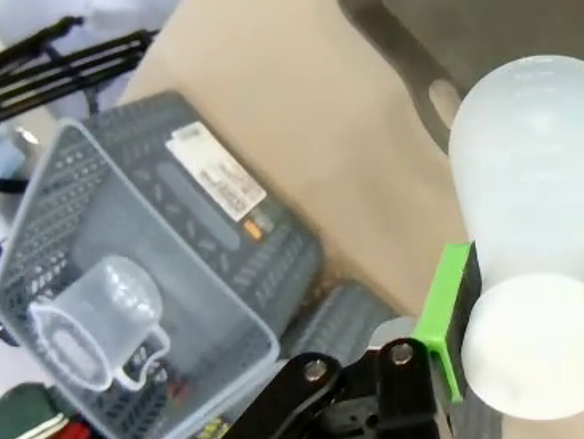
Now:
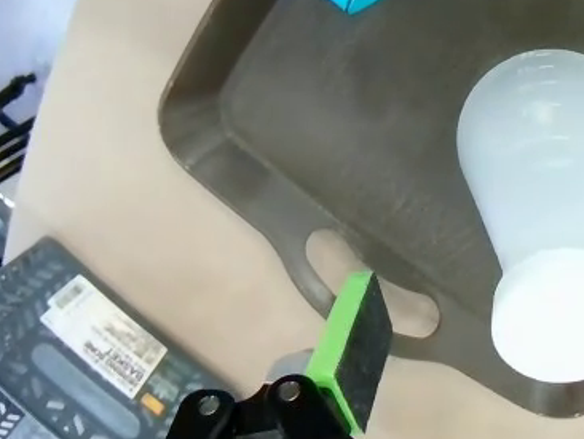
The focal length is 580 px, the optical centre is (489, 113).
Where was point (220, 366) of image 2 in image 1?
[310, 213]
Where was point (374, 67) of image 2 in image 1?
out of view
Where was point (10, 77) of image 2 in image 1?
[60, 16]
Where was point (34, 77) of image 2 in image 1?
[82, 20]
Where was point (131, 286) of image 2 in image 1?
[245, 136]
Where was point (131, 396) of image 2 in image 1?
[236, 220]
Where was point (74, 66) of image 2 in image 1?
out of view
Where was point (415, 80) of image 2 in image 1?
out of view
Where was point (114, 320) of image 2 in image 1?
[225, 161]
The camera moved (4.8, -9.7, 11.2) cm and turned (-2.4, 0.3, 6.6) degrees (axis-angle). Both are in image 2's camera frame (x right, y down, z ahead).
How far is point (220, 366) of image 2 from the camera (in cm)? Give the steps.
Same point in image 1: (310, 213)
Lens distortion: too large to triangulate
Estimated depth ~ 35.4 cm
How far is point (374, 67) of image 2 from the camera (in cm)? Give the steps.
Same point in image 1: out of view, so can't triangulate
Estimated depth ~ 26.7 cm
